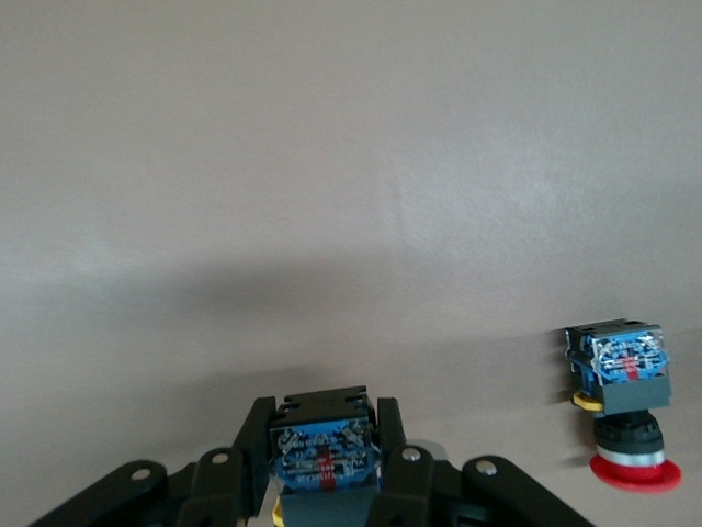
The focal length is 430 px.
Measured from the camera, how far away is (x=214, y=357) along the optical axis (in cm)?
22.7

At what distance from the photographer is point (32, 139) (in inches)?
8.76

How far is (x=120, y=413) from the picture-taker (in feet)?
0.752

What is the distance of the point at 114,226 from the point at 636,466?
0.285 meters

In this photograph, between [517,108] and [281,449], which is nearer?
[281,449]

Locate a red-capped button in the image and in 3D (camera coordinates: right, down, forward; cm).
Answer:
(631, 410), at (12.9, 6.7, 19.5)

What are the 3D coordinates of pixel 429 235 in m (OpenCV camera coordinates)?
(0.039, -0.015, 0.221)

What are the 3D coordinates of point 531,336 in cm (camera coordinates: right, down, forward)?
(9.3, 3.7, 22.2)

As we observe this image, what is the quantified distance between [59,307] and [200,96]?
136mm

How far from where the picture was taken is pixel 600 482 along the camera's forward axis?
226 mm

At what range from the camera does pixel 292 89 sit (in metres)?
0.219

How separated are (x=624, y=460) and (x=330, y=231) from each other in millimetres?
179

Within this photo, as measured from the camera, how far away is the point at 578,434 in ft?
0.736

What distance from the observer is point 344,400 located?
0.157 metres

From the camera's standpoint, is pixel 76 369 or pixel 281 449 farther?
pixel 76 369

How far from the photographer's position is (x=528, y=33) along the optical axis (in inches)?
8.46

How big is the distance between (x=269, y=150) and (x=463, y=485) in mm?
177
